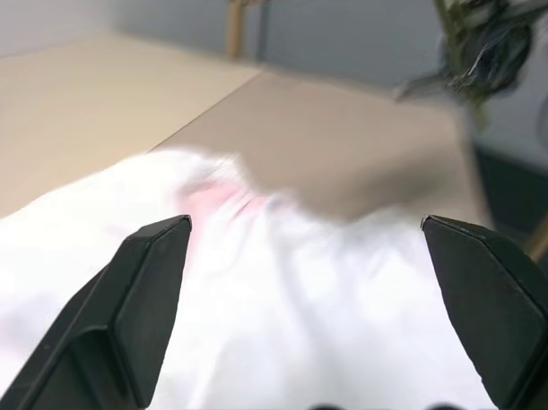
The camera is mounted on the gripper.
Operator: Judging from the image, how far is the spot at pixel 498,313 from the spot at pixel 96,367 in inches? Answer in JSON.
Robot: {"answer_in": 3.0}
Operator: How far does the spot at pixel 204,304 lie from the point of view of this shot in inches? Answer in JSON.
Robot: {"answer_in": 9.0}
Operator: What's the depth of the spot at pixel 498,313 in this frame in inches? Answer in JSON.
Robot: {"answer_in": 2.8}
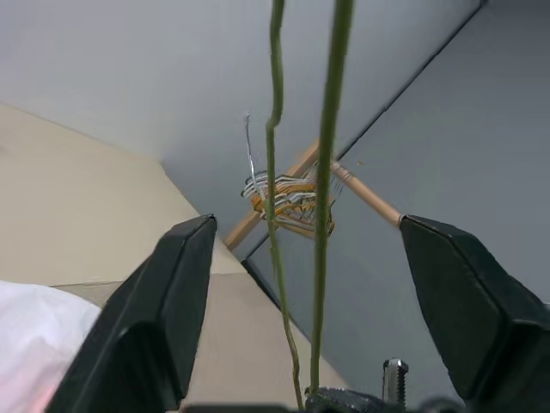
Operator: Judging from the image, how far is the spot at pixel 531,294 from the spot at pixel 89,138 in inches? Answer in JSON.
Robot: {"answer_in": 32.4}
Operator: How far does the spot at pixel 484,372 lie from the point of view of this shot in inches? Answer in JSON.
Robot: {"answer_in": 2.6}
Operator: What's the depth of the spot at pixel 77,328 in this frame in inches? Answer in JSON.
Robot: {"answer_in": 12.4}
